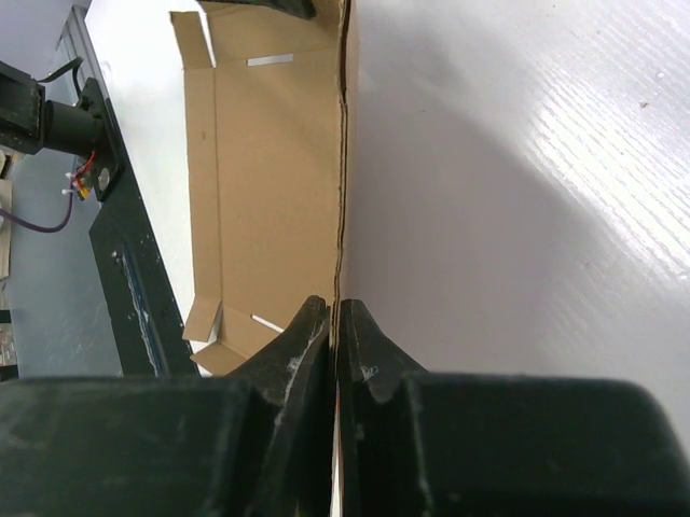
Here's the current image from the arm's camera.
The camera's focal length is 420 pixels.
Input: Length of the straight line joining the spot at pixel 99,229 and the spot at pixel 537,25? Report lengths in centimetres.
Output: approx 55.4 cm
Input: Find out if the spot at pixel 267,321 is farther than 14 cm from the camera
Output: Yes
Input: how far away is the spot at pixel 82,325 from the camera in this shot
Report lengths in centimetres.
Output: Roughly 58.1 cm.
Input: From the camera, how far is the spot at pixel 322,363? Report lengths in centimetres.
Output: I'd estimate 9.3 cm.
